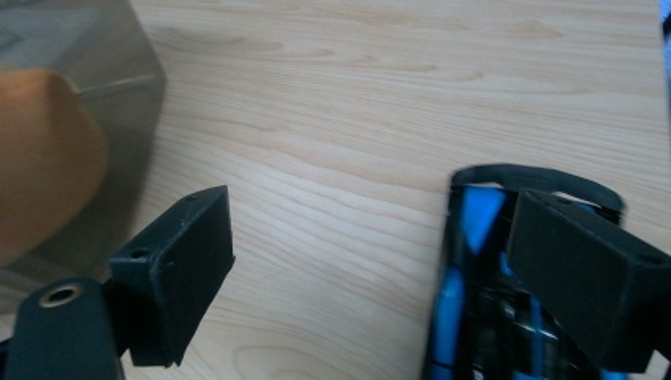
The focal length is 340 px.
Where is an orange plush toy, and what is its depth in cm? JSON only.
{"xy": [53, 138], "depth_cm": 15.5}
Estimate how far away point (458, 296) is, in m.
0.131
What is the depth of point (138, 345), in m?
0.065
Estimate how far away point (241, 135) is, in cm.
23.7
